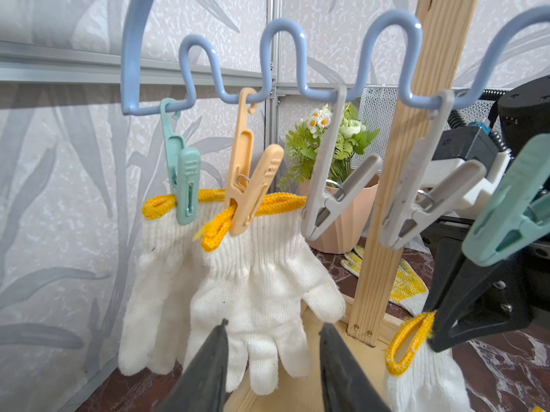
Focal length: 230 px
**Question:** What's the depth of the point at (290, 216) in this frame (cm)? Roughly is fine.
**Answer:** 17 centimeters

**Question:** What's the depth of the point at (521, 211) in this frame (cm)? Roughly is fine.
**Answer:** 10 centimeters

**Question:** What's the depth of the point at (425, 284) in this frame (cm)? Roughly is fine.
**Answer:** 52 centimeters

**Question:** What's the depth of the point at (286, 203) in this frame (cm)? Roughly is fine.
**Answer:** 16 centimeters

